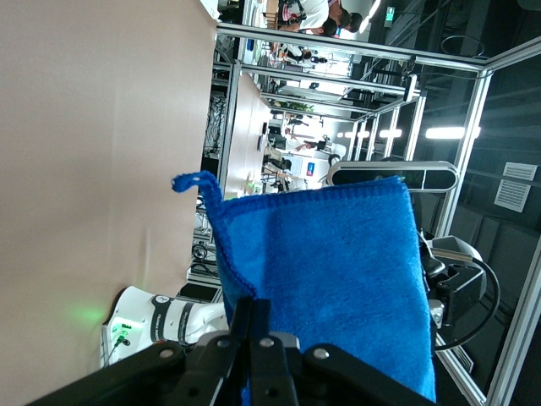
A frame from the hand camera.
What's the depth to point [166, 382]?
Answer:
10.7 centimetres
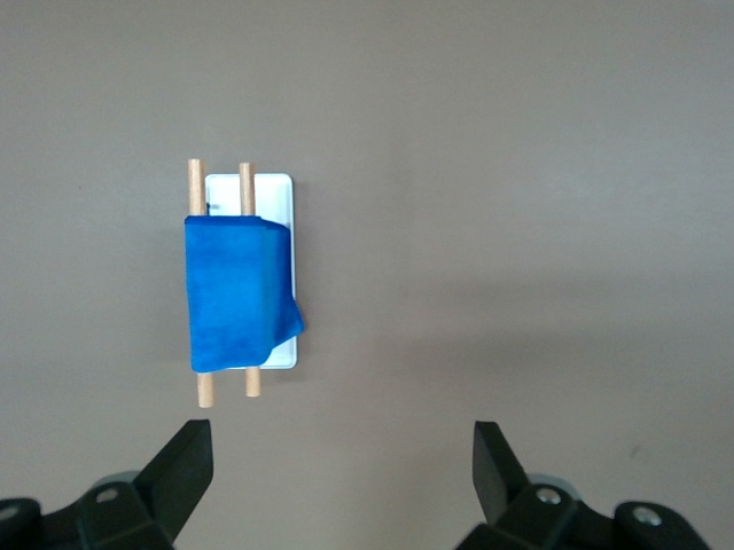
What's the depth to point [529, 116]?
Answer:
54.8 centimetres
